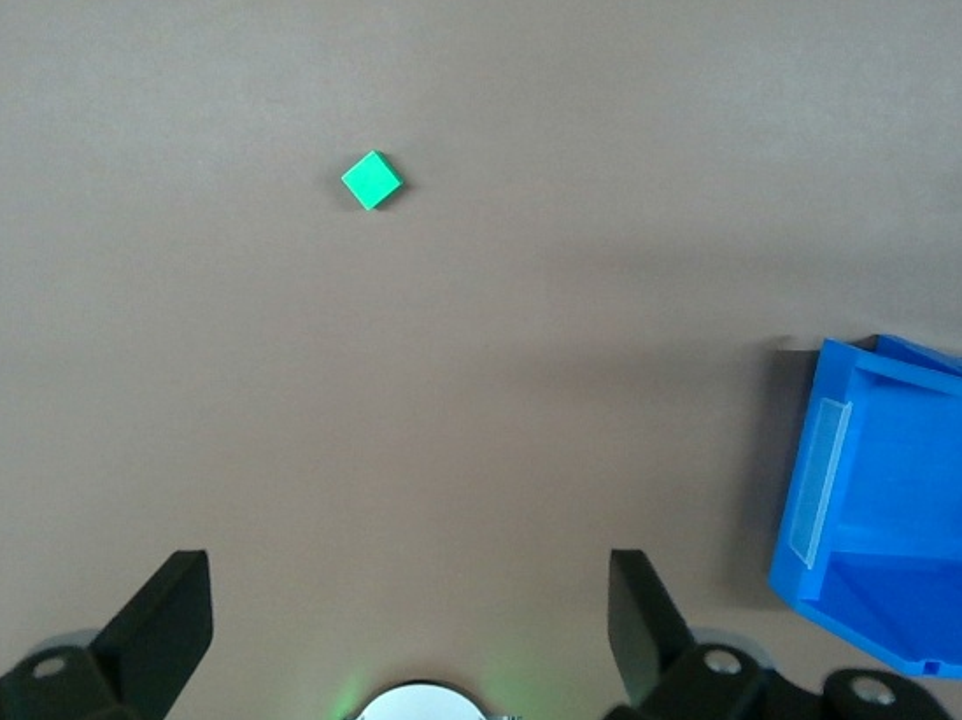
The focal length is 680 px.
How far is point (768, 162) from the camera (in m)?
0.573
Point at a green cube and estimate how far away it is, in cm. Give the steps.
Location: (372, 181)
Endpoints: (355, 194), (390, 165)
Size in the image = √((390 − 355)² + (194 − 165)²) = 45 px
Real size ≈ 3.8 cm
Depth = focal length × real size ÷ size in the image = 680 × 3.8 ÷ 45 = 57.4 cm
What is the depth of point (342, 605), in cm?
68.3
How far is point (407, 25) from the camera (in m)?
0.555
